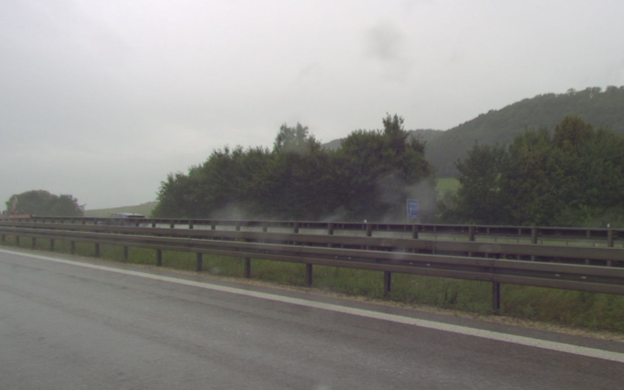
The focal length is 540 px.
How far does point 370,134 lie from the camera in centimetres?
5836

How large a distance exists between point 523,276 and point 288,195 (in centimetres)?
5602

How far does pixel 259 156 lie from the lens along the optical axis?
67.9 m

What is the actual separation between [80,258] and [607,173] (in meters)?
45.8

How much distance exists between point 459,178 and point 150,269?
136 feet

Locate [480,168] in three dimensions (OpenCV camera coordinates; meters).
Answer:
(16.53, -2.52, 51.35)

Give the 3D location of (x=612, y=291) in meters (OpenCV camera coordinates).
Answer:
(3.47, 1.09, 5.86)

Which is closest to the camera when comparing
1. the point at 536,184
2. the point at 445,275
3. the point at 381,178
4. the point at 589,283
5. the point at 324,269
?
the point at 589,283

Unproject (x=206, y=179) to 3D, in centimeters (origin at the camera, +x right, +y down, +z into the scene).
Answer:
(-1340, -185, 7038)

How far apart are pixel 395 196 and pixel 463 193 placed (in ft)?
23.3

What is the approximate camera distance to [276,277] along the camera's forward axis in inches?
452

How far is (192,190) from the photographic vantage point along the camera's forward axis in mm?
72166

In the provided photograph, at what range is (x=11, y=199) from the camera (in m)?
28.9

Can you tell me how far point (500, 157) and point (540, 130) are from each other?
7.07 meters

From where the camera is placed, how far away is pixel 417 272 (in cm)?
799

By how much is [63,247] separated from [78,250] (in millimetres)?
1852

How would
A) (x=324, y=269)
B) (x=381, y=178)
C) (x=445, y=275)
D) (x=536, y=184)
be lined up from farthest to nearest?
(x=381, y=178) > (x=536, y=184) > (x=324, y=269) > (x=445, y=275)

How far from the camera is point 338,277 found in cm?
1061

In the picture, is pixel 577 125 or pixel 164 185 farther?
pixel 164 185

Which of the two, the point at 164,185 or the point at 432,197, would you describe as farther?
the point at 164,185

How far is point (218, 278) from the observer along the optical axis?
11889 mm

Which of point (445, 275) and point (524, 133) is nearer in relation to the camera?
point (445, 275)

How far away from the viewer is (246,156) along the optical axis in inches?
2700
